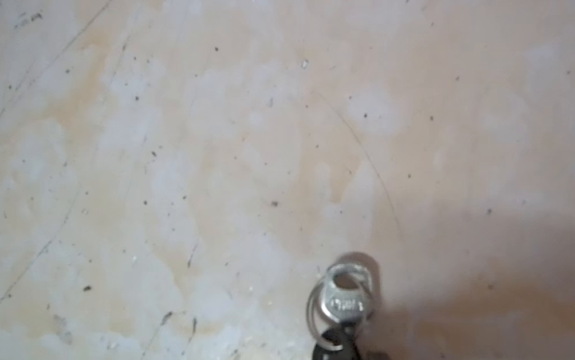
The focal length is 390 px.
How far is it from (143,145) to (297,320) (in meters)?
0.078

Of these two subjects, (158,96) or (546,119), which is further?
(158,96)

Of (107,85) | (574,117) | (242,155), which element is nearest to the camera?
(574,117)

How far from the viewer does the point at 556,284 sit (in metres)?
0.081

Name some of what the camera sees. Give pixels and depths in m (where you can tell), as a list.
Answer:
- split ring [311, 312]
- keys [345, 302]: 0.102 m

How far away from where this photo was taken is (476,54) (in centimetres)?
9.3

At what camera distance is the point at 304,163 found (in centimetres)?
11.4

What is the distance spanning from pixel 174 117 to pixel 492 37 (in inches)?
4.04

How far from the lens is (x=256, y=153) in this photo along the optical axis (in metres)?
0.122

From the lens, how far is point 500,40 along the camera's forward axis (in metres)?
0.090

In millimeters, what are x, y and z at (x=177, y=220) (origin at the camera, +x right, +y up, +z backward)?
(-34, -12, -134)

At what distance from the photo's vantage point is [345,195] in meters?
0.107

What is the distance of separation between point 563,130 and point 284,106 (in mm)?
76

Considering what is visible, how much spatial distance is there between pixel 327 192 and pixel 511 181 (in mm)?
49

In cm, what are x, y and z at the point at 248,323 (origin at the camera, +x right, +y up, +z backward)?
(-1.0, -4.0, -11.9)

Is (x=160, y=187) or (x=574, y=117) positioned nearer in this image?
(x=574, y=117)

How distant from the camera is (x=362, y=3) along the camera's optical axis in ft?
0.358

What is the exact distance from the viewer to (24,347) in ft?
0.534
